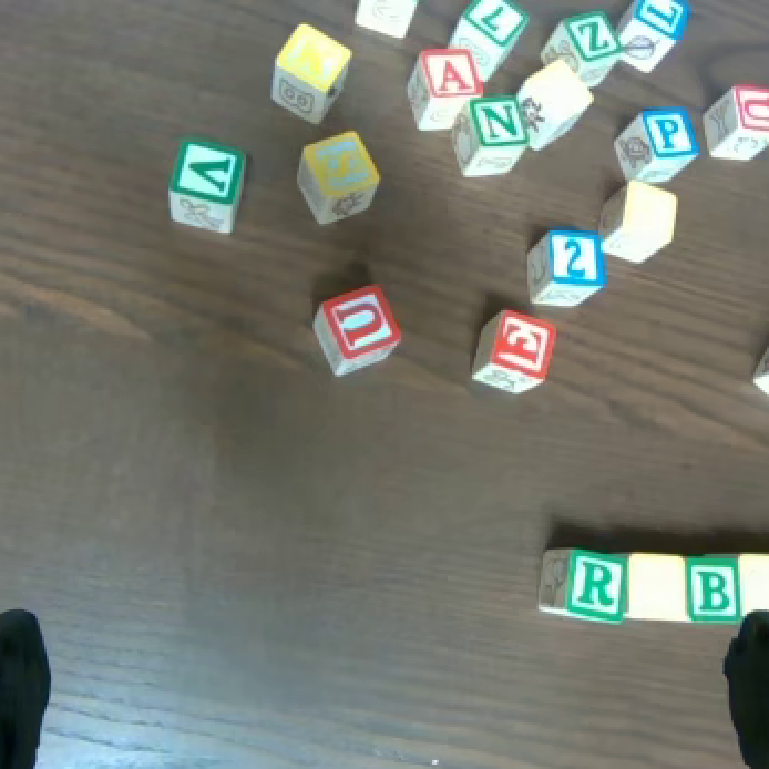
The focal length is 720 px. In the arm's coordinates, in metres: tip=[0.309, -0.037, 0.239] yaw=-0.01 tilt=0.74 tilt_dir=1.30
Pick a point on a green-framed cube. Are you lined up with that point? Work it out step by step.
Green-framed cube: at (207, 180)
Going straight down, the gripper lands at: (249, 605)
Offset right in the picture ≈ -0.034 m
Offset up in the picture ≈ 0.192 m
Picture right, in the arm's axes = (cos(yaw), sin(yaw)) = (cos(-0.01), sin(-0.01)) = (1.000, -0.010)
Picture up, in the arm's axes = (-sin(yaw), cos(yaw)) = (0.010, 1.000)
Move = offset right * picture right + offset up * picture up = -0.034 * (1.000, -0.010) + 0.192 * (0.010, 1.000) = (-0.032, 0.192) m
Target = tip + move = (0.309, -0.037) + (-0.032, 0.192) = (0.277, 0.155) m
Length of the move = sqrt((-0.032)^2 + 0.192^2) = 0.195 m
Lined up (within 0.02 m)? 0.195 >= 0.02, so no
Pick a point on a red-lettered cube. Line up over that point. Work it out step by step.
Red-lettered cube: at (355, 324)
Going straight down, the gripper lands at: (249, 605)
Offset right in the picture ≈ 0.039 m
Offset up in the picture ≈ 0.127 m
Picture right, in the arm's axes = (cos(yaw), sin(yaw)) = (cos(-0.01), sin(-0.01)) = (1.000, -0.010)
Picture up, in the arm's axes = (-sin(yaw), cos(yaw)) = (0.010, 1.000)
Move = offset right * picture right + offset up * picture up = 0.039 * (1.000, -0.010) + 0.127 * (0.010, 1.000) = (0.040, 0.127) m
Target = tip + move = (0.309, -0.037) + (0.040, 0.127) = (0.349, 0.090) m
Length of the move = sqrt(0.040^2 + 0.127^2) = 0.133 m
Already lined up (within 0.02 m)? 0.133 >= 0.02, so no
